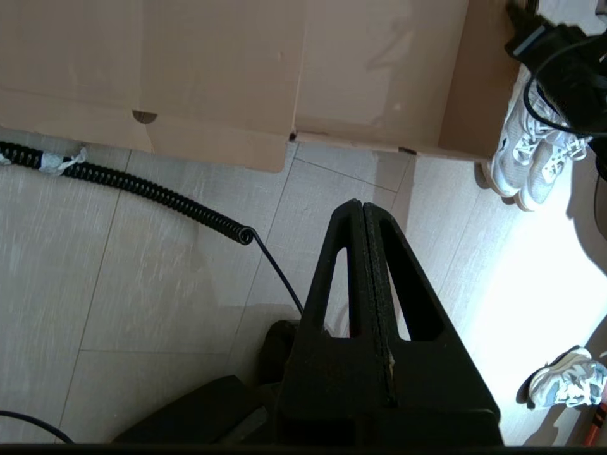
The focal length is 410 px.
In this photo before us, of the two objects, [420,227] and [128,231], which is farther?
[420,227]

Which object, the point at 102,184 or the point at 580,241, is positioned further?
the point at 580,241

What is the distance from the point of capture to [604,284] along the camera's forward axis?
1162 millimetres

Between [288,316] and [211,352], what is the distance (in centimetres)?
13.2

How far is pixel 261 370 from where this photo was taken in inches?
26.59

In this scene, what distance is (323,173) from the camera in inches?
24.77

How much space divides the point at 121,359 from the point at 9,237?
0.714 ft

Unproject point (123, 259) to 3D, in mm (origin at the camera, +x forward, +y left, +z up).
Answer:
(552, 236, -42)

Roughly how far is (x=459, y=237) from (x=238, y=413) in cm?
55.7

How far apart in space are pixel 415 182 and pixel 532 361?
75.3cm

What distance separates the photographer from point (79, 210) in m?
0.514

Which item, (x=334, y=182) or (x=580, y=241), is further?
(x=580, y=241)

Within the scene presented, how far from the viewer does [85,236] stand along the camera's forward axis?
1.725ft

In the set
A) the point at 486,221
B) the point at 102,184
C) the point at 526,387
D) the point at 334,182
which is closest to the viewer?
the point at 102,184

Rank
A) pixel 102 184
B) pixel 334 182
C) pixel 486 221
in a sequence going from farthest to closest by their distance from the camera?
pixel 486 221
pixel 334 182
pixel 102 184

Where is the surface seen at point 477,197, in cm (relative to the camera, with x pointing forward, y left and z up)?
(79.7, -34.4, 6.0)

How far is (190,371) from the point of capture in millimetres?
641

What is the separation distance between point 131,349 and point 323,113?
0.429m

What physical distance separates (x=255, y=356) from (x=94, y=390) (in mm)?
234

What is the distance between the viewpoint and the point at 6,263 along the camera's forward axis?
50.1 cm

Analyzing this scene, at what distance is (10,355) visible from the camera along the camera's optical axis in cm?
53.3

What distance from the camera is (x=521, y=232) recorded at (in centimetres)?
90.2

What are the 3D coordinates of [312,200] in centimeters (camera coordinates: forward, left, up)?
(63.6, -1.5, 4.1)
